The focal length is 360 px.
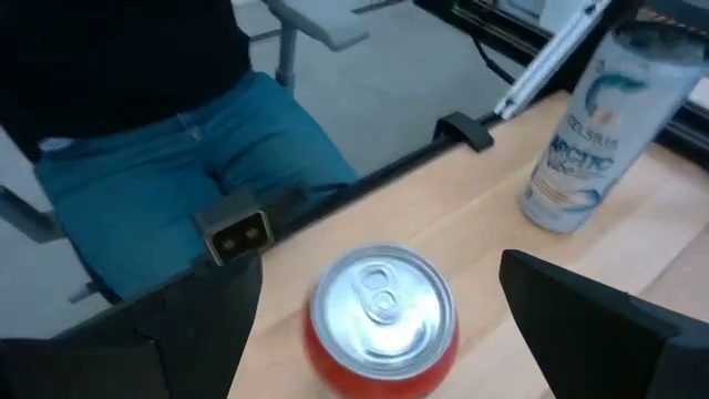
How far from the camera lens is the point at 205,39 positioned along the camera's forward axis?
471 millimetres

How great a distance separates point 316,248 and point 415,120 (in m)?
1.418

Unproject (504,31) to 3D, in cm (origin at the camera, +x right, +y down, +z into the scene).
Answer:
(21.4, -23.9, 50.3)

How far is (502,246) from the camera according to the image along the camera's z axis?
0.300 m

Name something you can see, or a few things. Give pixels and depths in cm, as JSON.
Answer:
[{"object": "silver lid", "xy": [381, 298], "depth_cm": 14.0}, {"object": "pale can", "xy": [594, 144], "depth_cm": 23.9}]

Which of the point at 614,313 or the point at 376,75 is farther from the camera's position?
the point at 376,75

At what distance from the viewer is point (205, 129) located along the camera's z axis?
498 mm

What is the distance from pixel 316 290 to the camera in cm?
14.0

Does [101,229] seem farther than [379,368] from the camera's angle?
Yes

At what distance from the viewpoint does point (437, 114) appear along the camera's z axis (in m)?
1.639

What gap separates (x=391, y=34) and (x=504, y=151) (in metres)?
1.953

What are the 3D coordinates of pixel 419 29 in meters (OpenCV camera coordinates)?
(0.398, -1.027, 2.144)

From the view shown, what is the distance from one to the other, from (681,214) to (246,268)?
40.5 centimetres

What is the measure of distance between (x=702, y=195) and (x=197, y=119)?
0.586m

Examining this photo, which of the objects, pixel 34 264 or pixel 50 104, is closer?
pixel 50 104

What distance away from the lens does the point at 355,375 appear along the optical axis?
0.125 metres

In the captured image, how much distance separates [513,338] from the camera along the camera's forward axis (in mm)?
253

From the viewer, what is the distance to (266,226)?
0.868 ft
